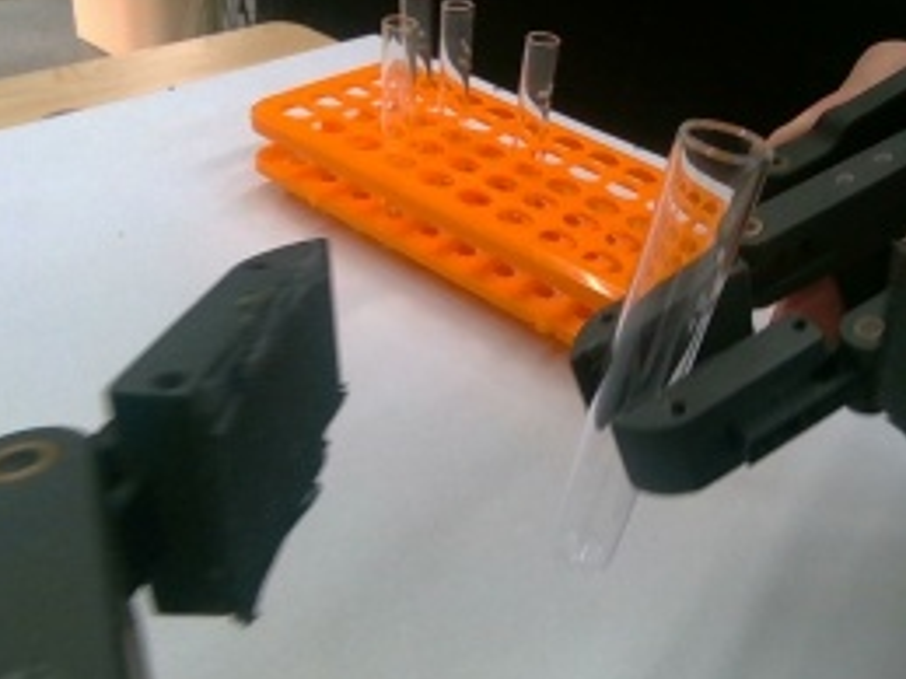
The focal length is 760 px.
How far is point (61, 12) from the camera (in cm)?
216.7
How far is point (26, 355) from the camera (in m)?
0.286
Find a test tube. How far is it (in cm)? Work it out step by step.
Location: (718, 152)
Edges: (615, 331), (694, 357)
Apparent size = √((694 - 615)² + (357 - 331)²) = 83 px
True size ≈ 1.4 cm
Depth = focal length × true size / apparent size = 760 × 1.4 / 83 = 12.8 cm
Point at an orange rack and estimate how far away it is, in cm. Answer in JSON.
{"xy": [519, 215], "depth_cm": 34.8}
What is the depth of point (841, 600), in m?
0.265
